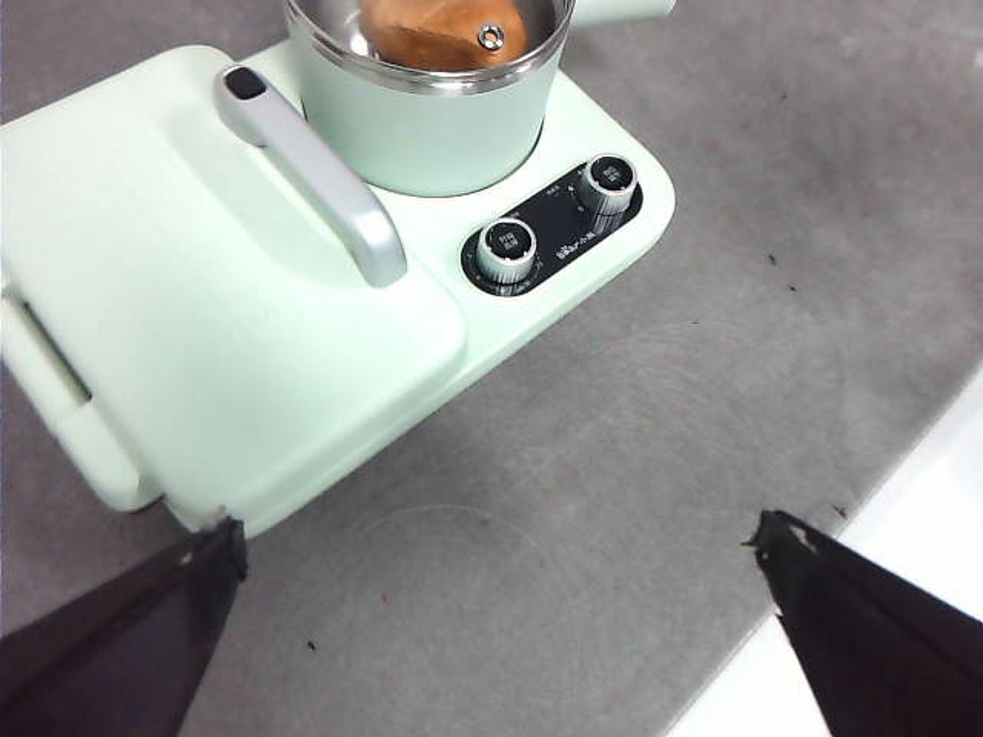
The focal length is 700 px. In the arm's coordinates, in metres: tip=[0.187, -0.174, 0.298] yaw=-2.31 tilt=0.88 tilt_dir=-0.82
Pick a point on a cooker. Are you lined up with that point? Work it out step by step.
Cooker: pixel (201, 307)
Going straight down, the gripper lands at: (460, 690)
Error right in the image ≈ -0.133 m
Error up in the image ≈ 0.160 m
Image right, in the arm's axes = (cos(yaw), sin(yaw)) = (cos(-2.31), sin(-2.31)) = (-0.674, -0.739)
Image up, in the arm's axes = (-sin(yaw), cos(yaw)) = (0.739, -0.674)
Move = error right × image right + error up × image up = -0.133 × (-0.674, -0.739) + 0.160 × (0.739, -0.674) = (0.208, -0.010) m
New position = tip + move = (0.187, -0.174) + (0.208, -0.010) = (0.395, -0.184) m
Distance to move = √(0.208² + (-0.010)²) = 0.208 m
Lined up (within 0.02 m)? 0.208 ≥ 0.02, so no
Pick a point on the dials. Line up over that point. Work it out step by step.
Dials: pixel (507, 254)
Going straight down, the gripper lands at: (460, 690)
Error right in the image ≈ 0.019 m
Error up in the image ≈ 0.217 m
Image right, in the arm's axes = (cos(yaw), sin(yaw)) = (cos(-2.31), sin(-2.31)) = (-0.674, -0.739)
Image up, in the arm's axes = (-sin(yaw), cos(yaw)) = (0.739, -0.674)
Move = error right × image right + error up × image up = 0.019 × (-0.674, -0.739) + 0.217 × (0.739, -0.674) = (0.148, -0.160) m
New position = tip + move = (0.187, -0.174) + (0.148, -0.160) = (0.335, -0.334) m
Distance to move = √(0.148² + (-0.160)²) = 0.218 m
Lined up before moving (within 0.02 m)? 0.218 ≥ 0.02, so no
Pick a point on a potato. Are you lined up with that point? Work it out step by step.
Potato: pixel (438, 28)
Going straight down, the gripper lands at: (460, 690)
Error right in the image ≈ -0.024 m
Error up in the image ≈ 0.305 m
Image right, in the arm's axes = (cos(yaw), sin(yaw)) = (cos(-2.31), sin(-2.31)) = (-0.674, -0.739)
Image up, in the arm's axes = (-sin(yaw), cos(yaw)) = (0.739, -0.674)
Move = error right × image right + error up × image up = -0.024 × (-0.674, -0.739) + 0.305 × (0.739, -0.674) = (0.242, -0.188) m
New position = tip + move = (0.187, -0.174) + (0.242, -0.188) = (0.429, -0.362) m
Distance to move = √(0.242² + (-0.188)²) = 0.306 m
Lined up (within 0.02 m)? 0.306 ≥ 0.02, so no
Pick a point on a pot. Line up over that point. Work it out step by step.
Pot: pixel (423, 125)
Going straight down, the gripper lands at: (460, 690)
Error right in the image ≈ -0.030 m
Error up in the image ≈ 0.259 m
Image right, in the arm's axes = (cos(yaw), sin(yaw)) = (cos(-2.31), sin(-2.31)) = (-0.674, -0.739)
Image up, in the arm's axes = (-sin(yaw), cos(yaw)) = (0.739, -0.674)
Move = error right × image right + error up × image up = -0.030 × (-0.674, -0.739) + 0.259 × (0.739, -0.674) = (0.212, -0.152) m
New position = tip + move = (0.187, -0.174) + (0.212, -0.152) = (0.399, -0.326) m
Distance to move = √(0.212² + (-0.152)²) = 0.261 m
Lined up before moving (within 0.02 m)? 0.261 ≥ 0.02, so no
